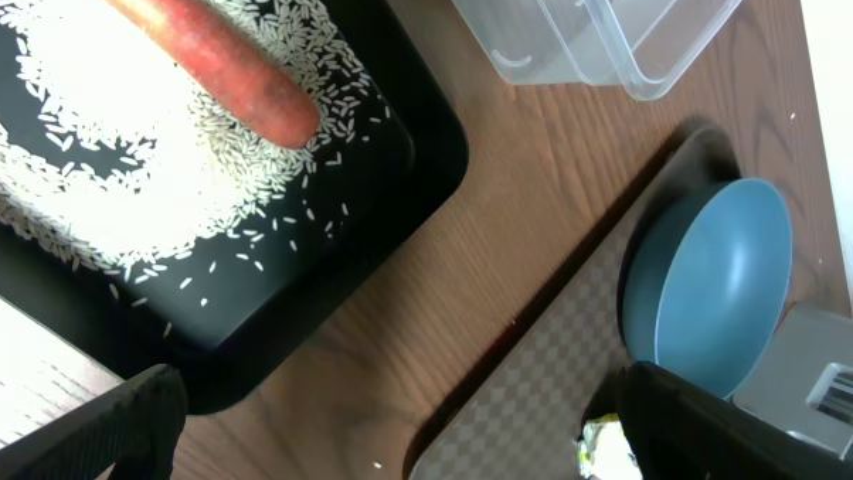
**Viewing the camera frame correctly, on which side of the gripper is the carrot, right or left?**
Left.

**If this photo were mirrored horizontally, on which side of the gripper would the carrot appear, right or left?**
Right.

